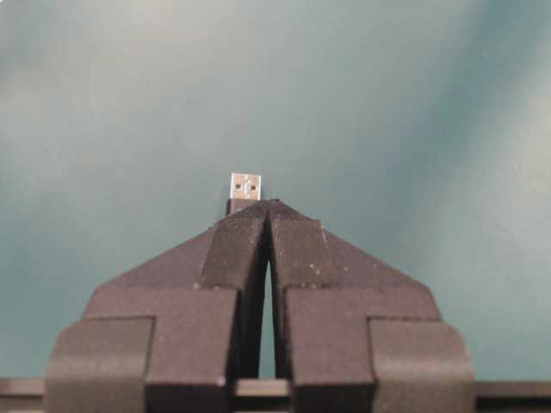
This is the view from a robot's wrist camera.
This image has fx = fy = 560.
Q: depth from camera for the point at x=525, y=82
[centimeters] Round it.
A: 27 centimeters
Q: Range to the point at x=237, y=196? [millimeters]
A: 225 millimeters
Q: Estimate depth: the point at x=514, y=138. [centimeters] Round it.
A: 25 centimeters
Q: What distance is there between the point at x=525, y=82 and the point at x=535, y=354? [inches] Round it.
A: 6 inches
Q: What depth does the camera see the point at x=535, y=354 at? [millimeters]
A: 196 millimeters
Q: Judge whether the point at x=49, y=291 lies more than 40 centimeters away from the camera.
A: no
